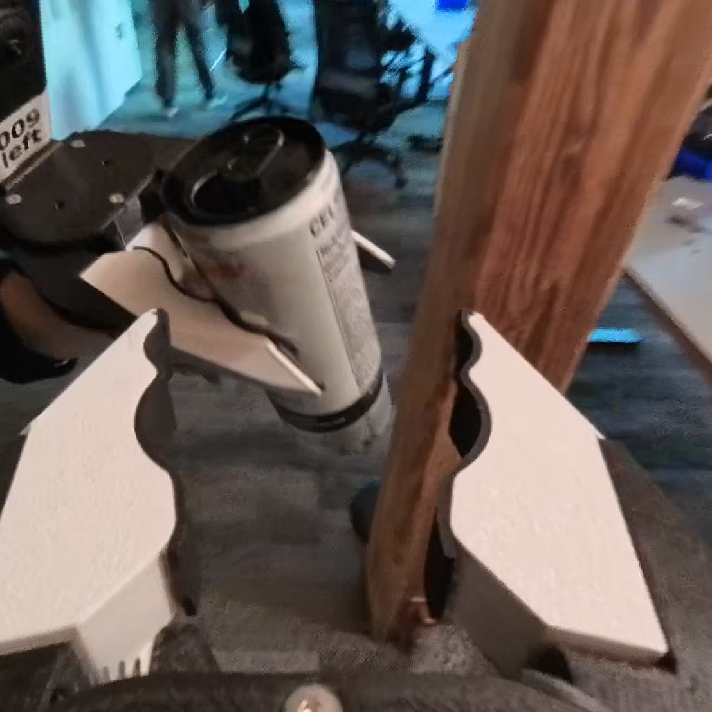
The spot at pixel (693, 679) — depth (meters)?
About 0.060 m.

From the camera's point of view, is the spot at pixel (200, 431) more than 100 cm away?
Yes.

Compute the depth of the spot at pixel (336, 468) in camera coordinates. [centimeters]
About 157.4 cm.

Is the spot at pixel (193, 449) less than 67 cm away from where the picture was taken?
No.

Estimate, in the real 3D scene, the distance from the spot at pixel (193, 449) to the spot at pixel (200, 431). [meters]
About 0.074 m.

